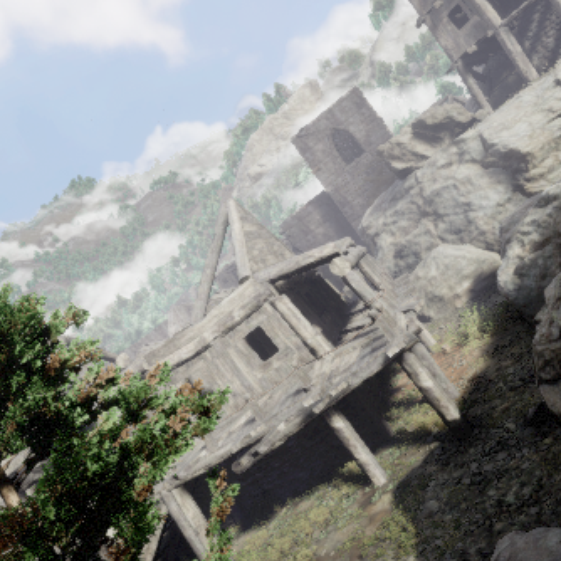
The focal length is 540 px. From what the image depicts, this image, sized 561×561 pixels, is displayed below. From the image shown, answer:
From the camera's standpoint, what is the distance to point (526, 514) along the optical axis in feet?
28.5

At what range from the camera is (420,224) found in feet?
81.4

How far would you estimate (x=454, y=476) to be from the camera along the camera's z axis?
11.0 metres

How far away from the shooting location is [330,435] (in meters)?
15.1

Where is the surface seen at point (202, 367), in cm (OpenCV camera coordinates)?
(-239, 257, 1581)

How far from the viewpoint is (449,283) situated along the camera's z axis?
21.8 metres

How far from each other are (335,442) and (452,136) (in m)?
15.5

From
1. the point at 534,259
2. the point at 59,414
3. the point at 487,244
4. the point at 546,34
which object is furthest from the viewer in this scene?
the point at 546,34

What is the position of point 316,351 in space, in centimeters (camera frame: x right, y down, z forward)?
(91, 196, 1494)

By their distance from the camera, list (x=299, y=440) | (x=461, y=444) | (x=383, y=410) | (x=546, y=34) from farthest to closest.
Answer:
1. (x=546, y=34)
2. (x=383, y=410)
3. (x=299, y=440)
4. (x=461, y=444)

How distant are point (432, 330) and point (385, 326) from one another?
959 centimetres

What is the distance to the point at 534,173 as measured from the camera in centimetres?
2043

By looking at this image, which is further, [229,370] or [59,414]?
[229,370]

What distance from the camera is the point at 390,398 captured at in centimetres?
1756

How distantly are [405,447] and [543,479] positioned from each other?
14.8 ft

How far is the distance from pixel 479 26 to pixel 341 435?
21706 mm

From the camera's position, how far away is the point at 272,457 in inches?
611

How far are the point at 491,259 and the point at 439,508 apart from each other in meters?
13.0

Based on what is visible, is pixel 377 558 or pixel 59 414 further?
pixel 377 558

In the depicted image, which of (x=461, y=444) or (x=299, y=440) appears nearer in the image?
(x=461, y=444)

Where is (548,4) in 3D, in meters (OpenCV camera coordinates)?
(12.06, -12.62, 25.81)

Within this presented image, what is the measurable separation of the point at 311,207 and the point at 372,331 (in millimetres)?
27840

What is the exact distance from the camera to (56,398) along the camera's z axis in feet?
18.5
